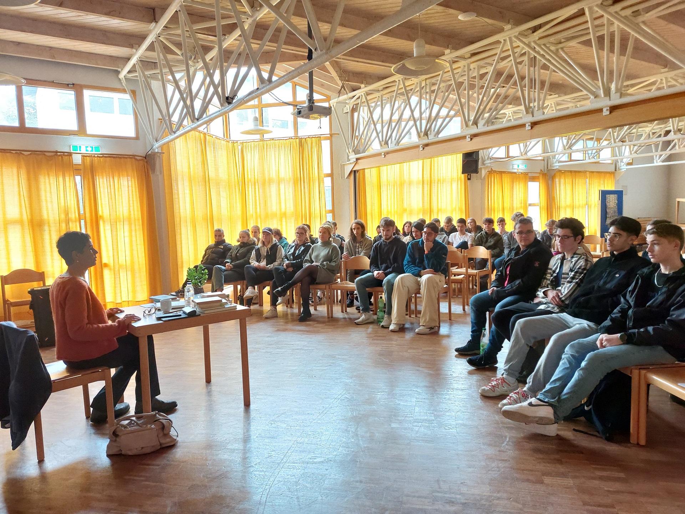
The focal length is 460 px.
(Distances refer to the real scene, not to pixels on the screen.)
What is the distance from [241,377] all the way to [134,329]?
1.42 metres

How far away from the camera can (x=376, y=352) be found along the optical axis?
15.7 feet

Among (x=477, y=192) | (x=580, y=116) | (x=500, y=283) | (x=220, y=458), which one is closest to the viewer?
(x=220, y=458)

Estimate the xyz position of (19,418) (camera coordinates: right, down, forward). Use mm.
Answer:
(-1815, 908, 2576)

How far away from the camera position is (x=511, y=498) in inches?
89.3

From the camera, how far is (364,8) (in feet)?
19.7

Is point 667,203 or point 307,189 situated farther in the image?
point 667,203

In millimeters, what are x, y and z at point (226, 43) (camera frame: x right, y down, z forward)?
(-1542, -2840, 6082)

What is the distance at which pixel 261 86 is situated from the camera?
4.59 metres

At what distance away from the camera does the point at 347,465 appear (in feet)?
8.54

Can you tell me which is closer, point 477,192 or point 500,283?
point 500,283

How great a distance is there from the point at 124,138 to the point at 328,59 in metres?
5.23

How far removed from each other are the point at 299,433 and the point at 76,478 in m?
1.30

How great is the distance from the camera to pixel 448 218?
9.96 meters

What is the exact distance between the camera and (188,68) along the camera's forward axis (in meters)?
5.47

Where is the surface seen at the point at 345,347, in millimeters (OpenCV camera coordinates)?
(29, 994, 5016)

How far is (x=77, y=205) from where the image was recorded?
7.16m

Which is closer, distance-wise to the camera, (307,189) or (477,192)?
(307,189)

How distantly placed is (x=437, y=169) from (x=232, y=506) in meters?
11.1

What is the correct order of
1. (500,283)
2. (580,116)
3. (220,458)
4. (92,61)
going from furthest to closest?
(92,61), (580,116), (500,283), (220,458)

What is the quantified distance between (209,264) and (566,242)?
18.6 ft

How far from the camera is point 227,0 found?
5.59 meters

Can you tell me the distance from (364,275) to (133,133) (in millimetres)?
4732
